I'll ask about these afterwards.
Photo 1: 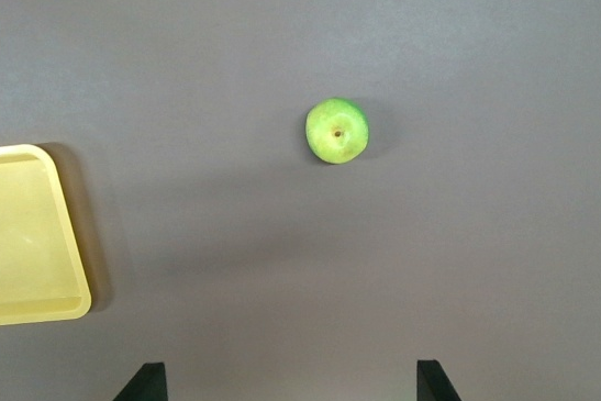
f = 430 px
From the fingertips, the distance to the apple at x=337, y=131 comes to 38.1 centimeters.
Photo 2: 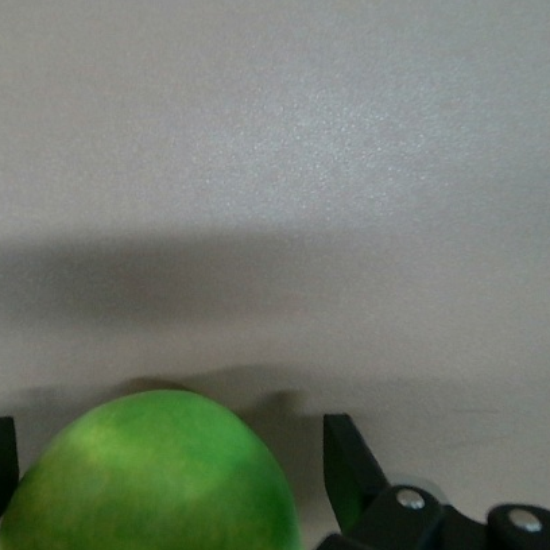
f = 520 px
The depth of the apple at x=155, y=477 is 12.4 centimeters.
